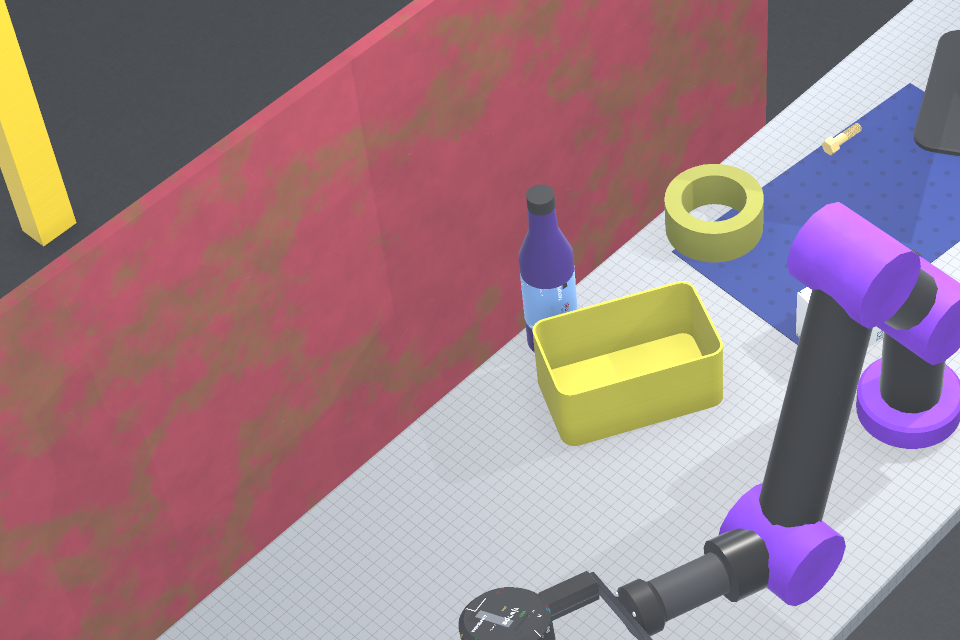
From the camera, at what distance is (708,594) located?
2082mm

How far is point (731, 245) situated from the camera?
8.110ft

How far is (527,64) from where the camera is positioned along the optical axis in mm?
2811

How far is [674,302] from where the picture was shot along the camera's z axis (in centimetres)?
237.9

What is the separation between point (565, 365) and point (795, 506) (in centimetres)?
40.5

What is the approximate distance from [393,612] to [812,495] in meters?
0.450

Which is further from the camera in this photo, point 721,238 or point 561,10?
point 561,10

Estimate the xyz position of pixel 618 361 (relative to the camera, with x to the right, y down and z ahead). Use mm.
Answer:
(155, 47, 2400)

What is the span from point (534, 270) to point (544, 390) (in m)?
0.139

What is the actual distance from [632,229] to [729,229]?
0.778 m

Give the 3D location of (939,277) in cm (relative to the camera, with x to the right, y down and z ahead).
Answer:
(46.5, -4.3, 216.5)

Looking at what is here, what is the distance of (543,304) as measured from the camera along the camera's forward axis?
7.708 ft

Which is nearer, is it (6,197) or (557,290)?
(557,290)

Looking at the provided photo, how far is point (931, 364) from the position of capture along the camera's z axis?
2219mm

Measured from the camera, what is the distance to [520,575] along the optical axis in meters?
2.221

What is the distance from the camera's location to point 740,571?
6.816 feet

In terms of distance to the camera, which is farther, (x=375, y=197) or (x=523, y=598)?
(x=375, y=197)
